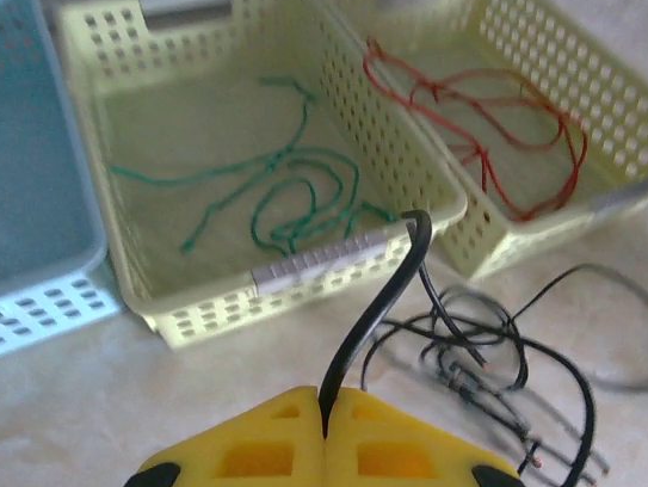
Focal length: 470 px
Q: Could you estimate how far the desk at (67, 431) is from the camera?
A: About 27.5cm.
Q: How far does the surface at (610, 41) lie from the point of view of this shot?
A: About 56.3cm.
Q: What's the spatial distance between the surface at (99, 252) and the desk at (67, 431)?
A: About 11.5cm.
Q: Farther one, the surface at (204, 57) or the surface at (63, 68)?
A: The surface at (204, 57).
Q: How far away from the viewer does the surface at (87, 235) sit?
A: About 34.5cm.
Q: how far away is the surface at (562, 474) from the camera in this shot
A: About 28.7cm.
